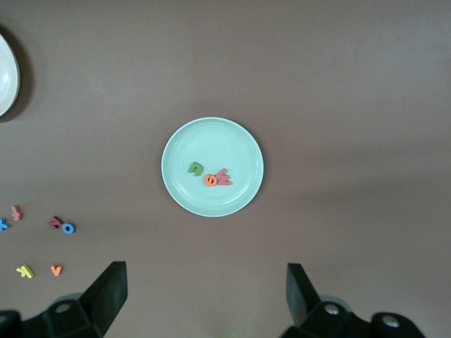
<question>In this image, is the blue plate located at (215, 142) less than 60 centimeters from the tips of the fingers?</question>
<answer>yes</answer>
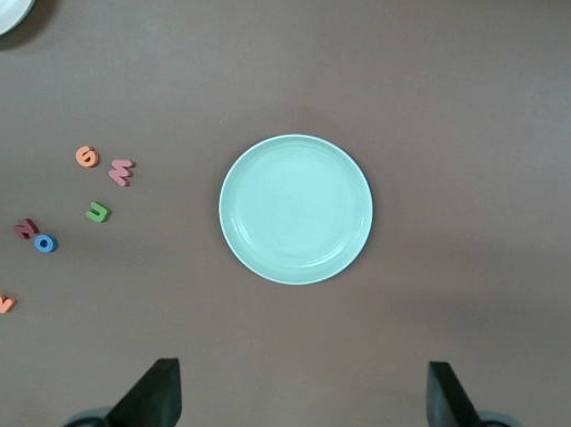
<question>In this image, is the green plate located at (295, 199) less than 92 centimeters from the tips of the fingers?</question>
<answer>yes</answer>
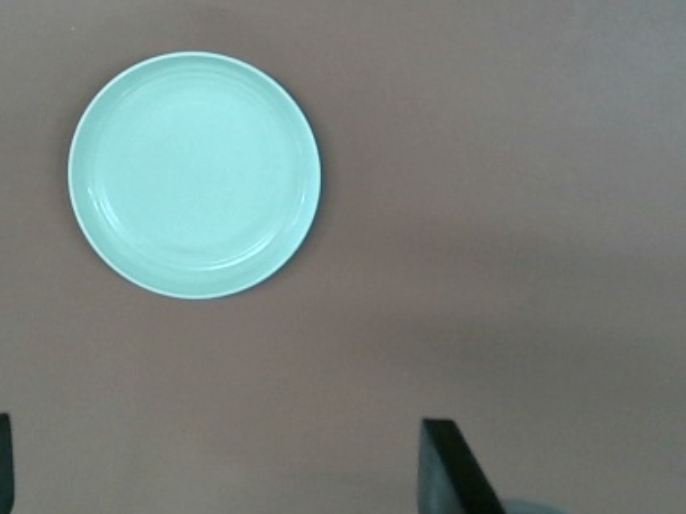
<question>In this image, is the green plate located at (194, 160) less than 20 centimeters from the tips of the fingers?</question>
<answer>no</answer>
